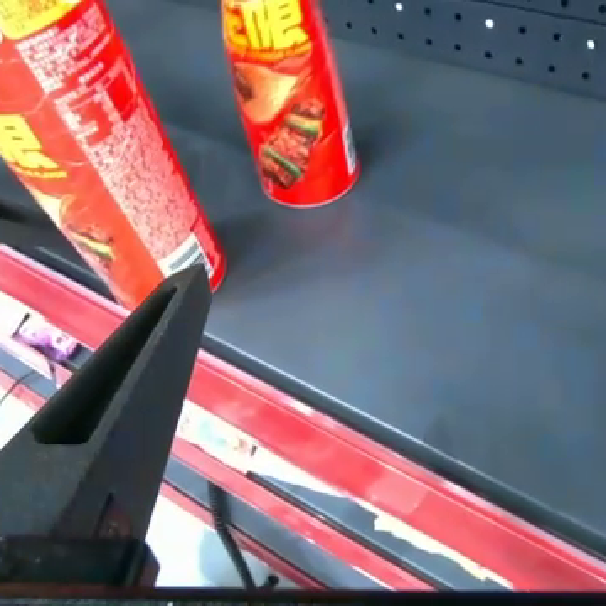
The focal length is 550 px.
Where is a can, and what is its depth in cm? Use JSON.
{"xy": [283, 69], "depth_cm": 26.2}
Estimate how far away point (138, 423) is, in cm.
8.5
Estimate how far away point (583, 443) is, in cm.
23.5
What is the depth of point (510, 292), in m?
0.286
